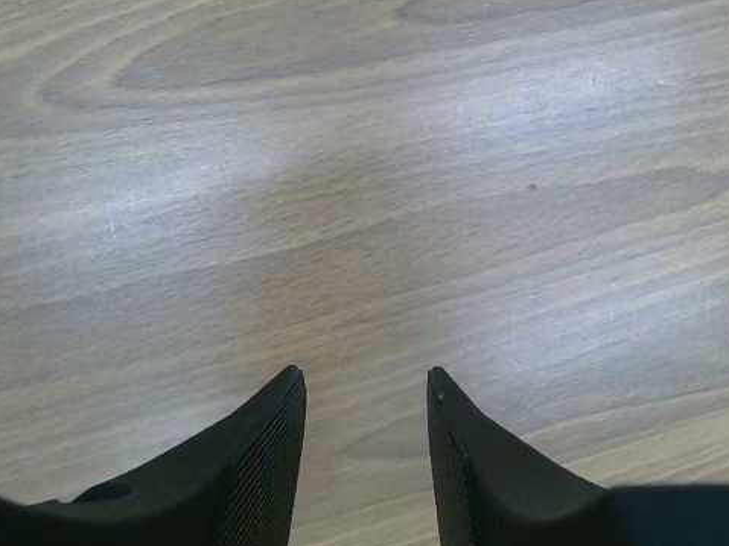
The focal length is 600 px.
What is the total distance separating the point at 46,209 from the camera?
0.201m

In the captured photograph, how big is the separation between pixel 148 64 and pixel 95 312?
8.4cm

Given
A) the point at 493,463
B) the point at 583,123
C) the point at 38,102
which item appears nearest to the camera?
the point at 493,463

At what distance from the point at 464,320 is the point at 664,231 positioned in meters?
0.086

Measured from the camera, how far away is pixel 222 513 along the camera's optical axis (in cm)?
7.6

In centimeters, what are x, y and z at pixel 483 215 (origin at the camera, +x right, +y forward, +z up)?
(4.4, 21.7, 2.1)

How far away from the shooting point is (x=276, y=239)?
21.0 cm

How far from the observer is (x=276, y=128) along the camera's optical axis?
0.675ft

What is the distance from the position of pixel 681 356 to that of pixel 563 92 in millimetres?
115

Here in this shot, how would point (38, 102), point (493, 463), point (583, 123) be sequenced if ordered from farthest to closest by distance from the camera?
1. point (583, 123)
2. point (38, 102)
3. point (493, 463)

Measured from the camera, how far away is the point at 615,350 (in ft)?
0.754

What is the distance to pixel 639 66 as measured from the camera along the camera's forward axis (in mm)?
218

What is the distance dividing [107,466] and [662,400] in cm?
21.6

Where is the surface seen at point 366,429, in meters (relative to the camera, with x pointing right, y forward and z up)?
(0.001, 0.222, -0.059)

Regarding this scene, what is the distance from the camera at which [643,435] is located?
0.775 ft

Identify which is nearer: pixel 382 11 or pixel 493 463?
pixel 493 463

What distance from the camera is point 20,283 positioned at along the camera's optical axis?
0.663ft

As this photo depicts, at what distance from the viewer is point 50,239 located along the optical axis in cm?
20.2

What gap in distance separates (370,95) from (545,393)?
130mm

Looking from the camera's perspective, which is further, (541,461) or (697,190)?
(697,190)

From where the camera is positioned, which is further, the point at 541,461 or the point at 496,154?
the point at 496,154

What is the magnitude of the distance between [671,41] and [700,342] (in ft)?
0.384

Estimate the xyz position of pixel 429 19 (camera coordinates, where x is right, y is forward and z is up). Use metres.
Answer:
(0.023, 0.207, 0.087)
